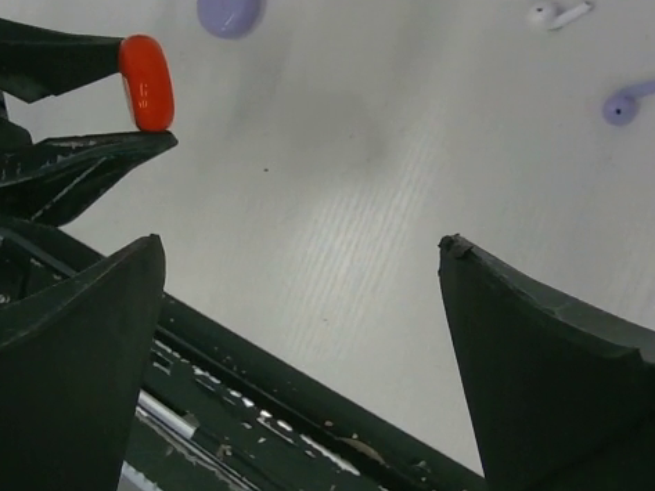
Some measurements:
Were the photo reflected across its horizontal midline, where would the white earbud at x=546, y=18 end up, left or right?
Right
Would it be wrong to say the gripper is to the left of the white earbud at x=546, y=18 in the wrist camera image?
No
